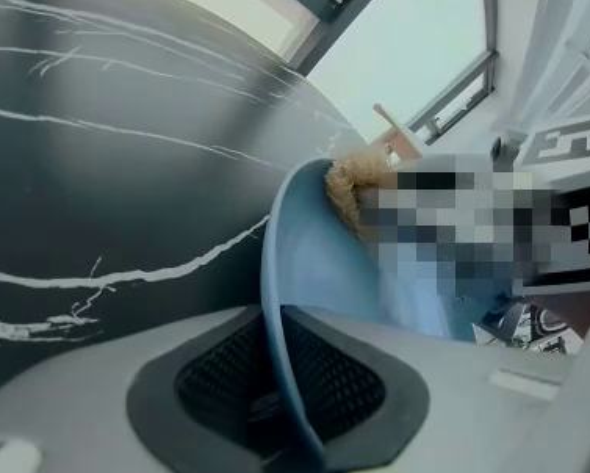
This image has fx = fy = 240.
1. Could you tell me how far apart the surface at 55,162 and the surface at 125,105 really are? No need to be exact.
6 centimetres.
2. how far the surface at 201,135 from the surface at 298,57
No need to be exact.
87 centimetres.
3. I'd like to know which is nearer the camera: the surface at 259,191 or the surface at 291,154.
The surface at 259,191.
